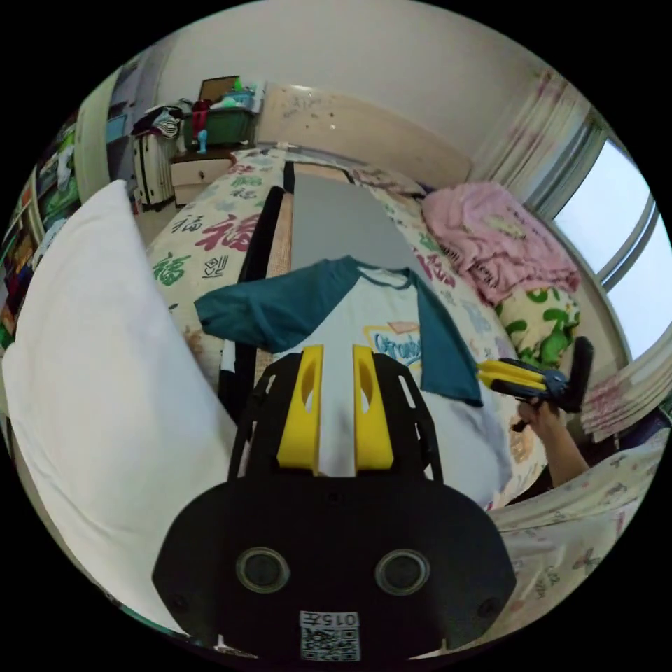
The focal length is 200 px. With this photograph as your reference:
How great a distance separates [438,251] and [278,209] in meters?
0.86

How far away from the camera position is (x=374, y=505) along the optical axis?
0.04m

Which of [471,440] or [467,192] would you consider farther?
[467,192]

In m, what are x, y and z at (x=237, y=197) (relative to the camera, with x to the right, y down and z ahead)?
(-0.454, -0.659, 0.680)

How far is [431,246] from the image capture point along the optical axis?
3.161ft

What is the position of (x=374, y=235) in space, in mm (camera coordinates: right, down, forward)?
(164, -469, 778)

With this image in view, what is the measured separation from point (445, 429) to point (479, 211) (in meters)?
1.39

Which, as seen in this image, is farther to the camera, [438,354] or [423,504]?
[438,354]

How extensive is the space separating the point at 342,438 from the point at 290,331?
0.24 metres

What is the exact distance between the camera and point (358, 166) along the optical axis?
1.34m

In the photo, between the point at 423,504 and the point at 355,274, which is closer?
the point at 423,504

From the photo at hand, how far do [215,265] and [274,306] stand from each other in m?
0.24

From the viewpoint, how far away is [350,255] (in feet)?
2.03

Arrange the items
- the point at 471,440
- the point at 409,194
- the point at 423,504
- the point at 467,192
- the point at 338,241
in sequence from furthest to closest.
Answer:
the point at 409,194 > the point at 467,192 > the point at 338,241 > the point at 471,440 > the point at 423,504

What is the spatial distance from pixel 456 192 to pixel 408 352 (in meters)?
1.39

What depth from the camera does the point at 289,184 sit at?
86.1 cm

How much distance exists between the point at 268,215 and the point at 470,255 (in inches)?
38.41

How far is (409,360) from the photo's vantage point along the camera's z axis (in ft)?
1.58

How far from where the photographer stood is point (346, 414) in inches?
14.42

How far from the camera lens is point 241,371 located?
13.98 inches

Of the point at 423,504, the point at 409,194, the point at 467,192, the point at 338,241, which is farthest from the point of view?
the point at 409,194

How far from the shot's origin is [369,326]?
498 millimetres

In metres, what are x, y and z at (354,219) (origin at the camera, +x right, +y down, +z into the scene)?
(0.080, -0.572, 0.808)
